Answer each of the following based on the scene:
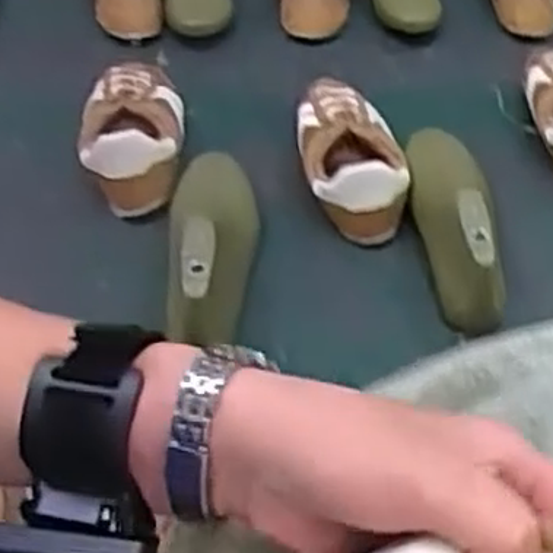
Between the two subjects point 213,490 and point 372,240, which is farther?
point 372,240

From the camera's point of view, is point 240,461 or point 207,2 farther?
point 207,2

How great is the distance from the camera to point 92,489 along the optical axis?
0.328m

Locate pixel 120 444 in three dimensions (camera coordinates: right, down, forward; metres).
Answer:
(-0.049, 0.052, 0.319)

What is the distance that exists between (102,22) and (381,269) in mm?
459

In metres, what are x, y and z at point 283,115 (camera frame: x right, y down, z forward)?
(0.007, -0.163, 1.009)

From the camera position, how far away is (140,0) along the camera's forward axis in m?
1.119

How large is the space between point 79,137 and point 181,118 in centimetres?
9.9

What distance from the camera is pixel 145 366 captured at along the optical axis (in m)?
0.320

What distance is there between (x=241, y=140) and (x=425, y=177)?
19.7cm

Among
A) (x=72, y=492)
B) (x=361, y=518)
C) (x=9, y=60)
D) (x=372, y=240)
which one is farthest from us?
(x=9, y=60)

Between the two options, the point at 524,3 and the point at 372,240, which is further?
the point at 524,3

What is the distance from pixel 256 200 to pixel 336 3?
32.3 centimetres

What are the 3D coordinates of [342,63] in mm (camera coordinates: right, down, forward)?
(75, -243, 1127)

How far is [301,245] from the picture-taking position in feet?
3.158

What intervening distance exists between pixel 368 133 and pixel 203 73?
0.742 feet

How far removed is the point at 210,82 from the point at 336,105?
0.156 meters

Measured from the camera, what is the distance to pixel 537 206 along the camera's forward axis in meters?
1.038

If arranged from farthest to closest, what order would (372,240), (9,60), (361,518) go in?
1. (9,60)
2. (372,240)
3. (361,518)

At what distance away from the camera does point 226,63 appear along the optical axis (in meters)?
1.086

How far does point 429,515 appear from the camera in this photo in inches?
10.93

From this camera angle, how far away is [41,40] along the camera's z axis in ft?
3.682

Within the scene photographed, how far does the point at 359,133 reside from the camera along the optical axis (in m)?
0.932
